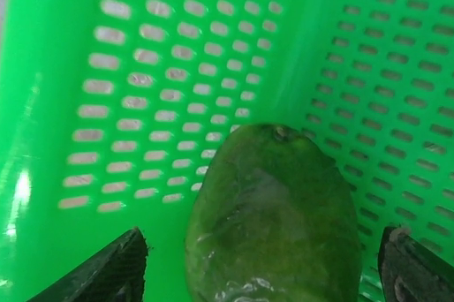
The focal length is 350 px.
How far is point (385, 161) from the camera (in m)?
0.130
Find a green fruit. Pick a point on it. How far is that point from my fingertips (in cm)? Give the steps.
Where the fingertips would meet: at (262, 246), depth ≈ 9.5 cm
Green fruit: at (274, 257), depth ≈ 9.9 cm
Forward = object depth − fingertip depth = 9.9 − 9.5 = 0.4 cm
Right of the fingertips ≈ 0.3 cm
Down from the fingertips ≈ 0.5 cm
Distance = √(forward² + right² + down²) = √(0.4² + 0.3² + 0.5²) = 0.7 cm
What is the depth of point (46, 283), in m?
0.104
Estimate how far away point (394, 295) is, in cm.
8.4
